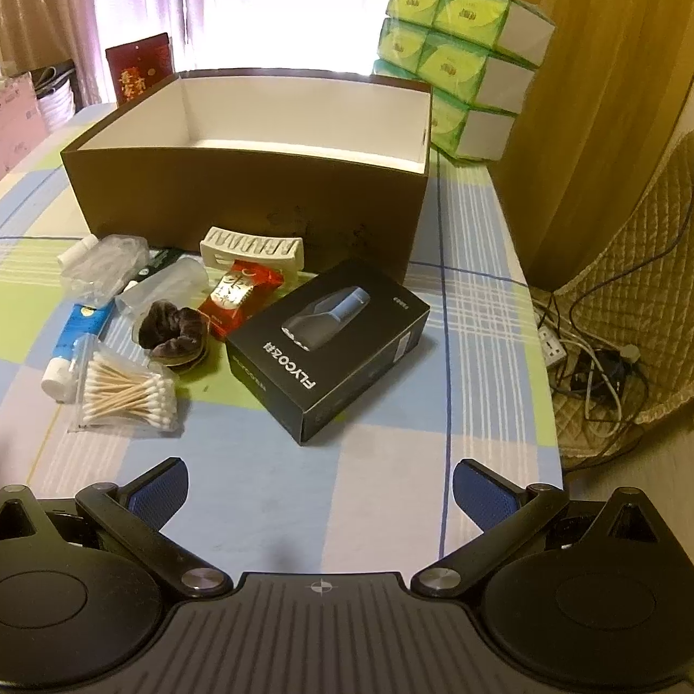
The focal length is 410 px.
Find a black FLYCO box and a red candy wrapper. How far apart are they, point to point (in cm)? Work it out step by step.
Black FLYCO box: at (305, 355), depth ≈ 25.5 cm
Red candy wrapper: at (245, 287), depth ≈ 30.7 cm
Offset across the image ≈ 7.3 cm
Depth offset = 30.7 - 25.5 = 5.2 cm
Straight-line distance = √(offset across the image² + depth offset²) = √(7.3² + 5.2²) = 9.0 cm
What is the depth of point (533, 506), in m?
0.077
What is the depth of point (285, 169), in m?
0.272
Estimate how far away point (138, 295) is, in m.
0.309
